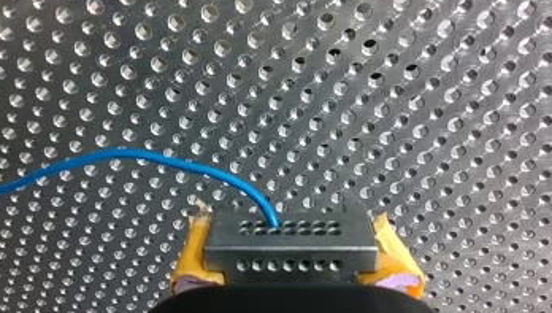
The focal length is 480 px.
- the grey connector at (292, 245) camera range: 112 mm
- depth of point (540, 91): 270 mm
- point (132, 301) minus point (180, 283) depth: 298 mm
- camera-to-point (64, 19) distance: 275 mm
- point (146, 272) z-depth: 388 mm
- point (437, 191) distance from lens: 315 mm
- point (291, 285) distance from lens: 85 mm
